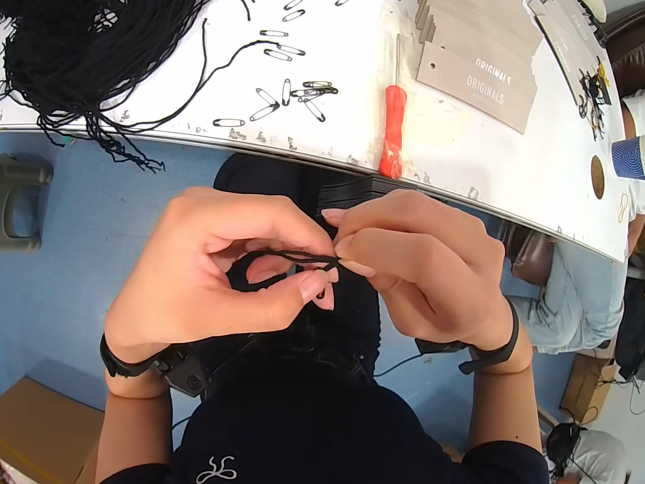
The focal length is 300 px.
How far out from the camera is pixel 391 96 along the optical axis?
180 mm

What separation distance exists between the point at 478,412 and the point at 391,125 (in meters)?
0.30

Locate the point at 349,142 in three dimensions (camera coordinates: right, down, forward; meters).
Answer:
(0.018, -0.062, 0.181)

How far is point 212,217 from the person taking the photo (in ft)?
0.36

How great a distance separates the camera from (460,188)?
0.21 m

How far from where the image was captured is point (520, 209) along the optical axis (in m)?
0.23

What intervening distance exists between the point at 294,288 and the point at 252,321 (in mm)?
23

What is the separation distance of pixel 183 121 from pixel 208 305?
109 millimetres

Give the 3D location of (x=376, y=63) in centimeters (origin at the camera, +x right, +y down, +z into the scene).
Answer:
(4.0, -12.3, 18.1)

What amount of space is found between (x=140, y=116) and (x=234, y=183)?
334 millimetres

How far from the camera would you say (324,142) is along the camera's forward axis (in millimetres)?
177

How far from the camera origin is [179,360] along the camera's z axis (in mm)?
207

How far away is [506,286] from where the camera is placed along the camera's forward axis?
1.20 meters

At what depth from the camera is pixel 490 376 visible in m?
0.28

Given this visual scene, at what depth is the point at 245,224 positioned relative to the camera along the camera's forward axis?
0.12 meters

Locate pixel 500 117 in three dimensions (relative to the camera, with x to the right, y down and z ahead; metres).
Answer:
(0.156, -0.105, 0.209)

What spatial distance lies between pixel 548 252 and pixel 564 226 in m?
0.58
